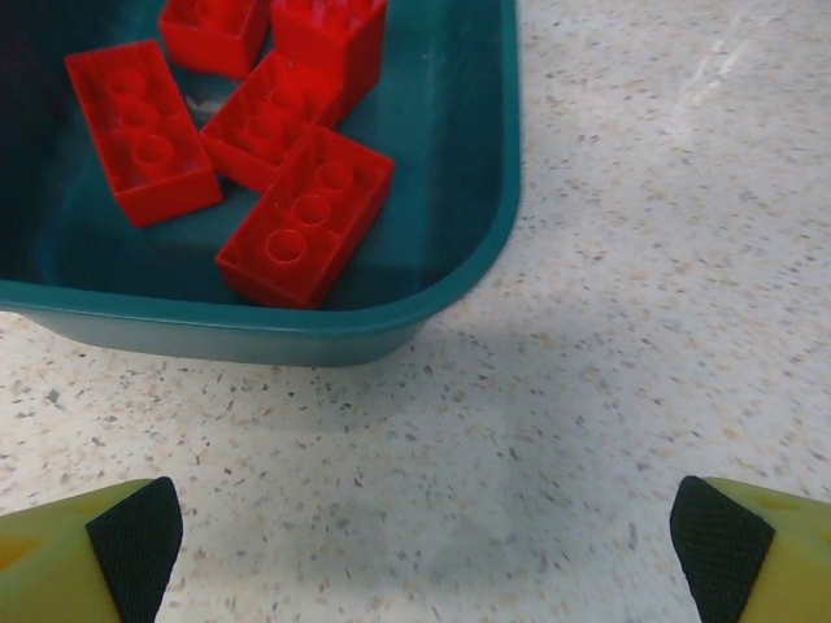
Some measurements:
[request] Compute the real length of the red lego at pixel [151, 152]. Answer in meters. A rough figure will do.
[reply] 0.07
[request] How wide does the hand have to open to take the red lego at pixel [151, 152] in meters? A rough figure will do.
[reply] 0.03
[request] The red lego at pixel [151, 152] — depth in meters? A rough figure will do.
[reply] 0.17
